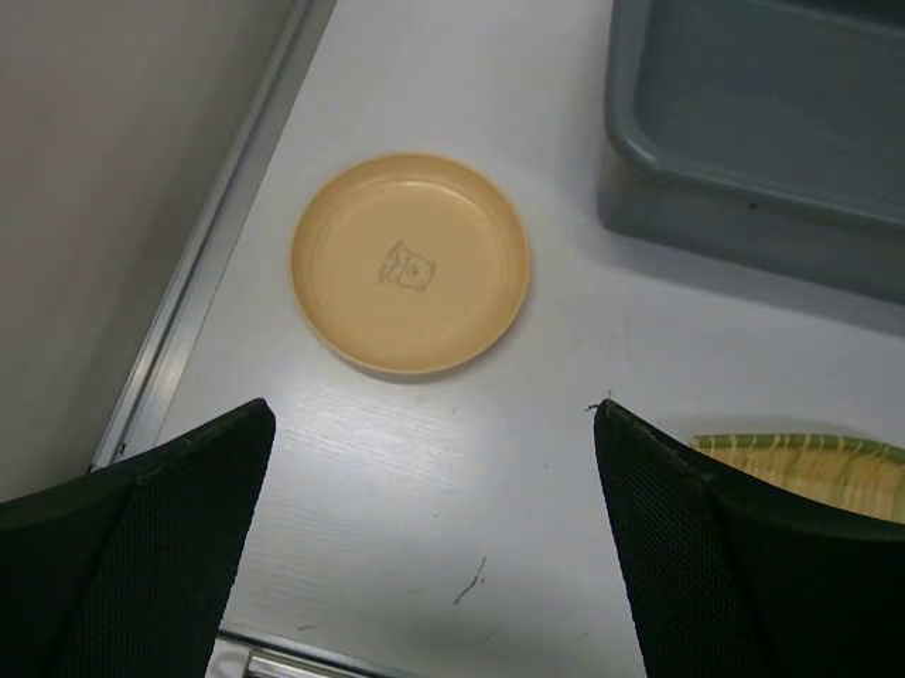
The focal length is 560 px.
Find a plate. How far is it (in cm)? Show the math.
Pixel: (413, 260)
Edges: (292, 264), (529, 264)
Span in pixels = 529 - 292 = 237 px
Real span ≈ 19.6 cm
Distance from the camera = focal length * real span / span in pixels = 560 * 19.6 / 237 = 46.3 cm
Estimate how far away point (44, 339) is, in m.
0.39
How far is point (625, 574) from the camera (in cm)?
12.0
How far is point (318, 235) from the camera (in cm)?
47.3
